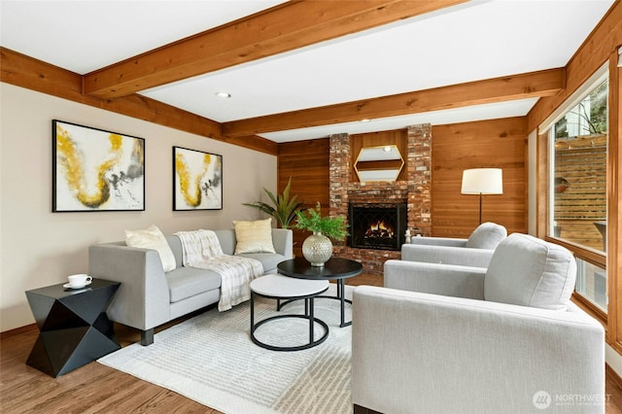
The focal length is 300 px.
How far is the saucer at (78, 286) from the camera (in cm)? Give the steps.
Endpoints: (62, 286), (91, 283)
Physical span: about 21.3 cm
Span in pixels = sqrt((91 - 62)^2 + (286 - 283)^2) = 29 px
Depth = focal length * physical span / span in pixels = 300 * 21.3 / 29 = 220.3 cm
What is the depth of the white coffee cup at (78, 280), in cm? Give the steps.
Endpoints: (67, 283), (92, 279)
Physical span: about 19.0 cm
Span in pixels = sqrt((92 - 67)^2 + (283 - 279)^2) = 25 px
Depth = focal length * physical span / span in pixels = 300 * 19.0 / 25 = 228.0 cm
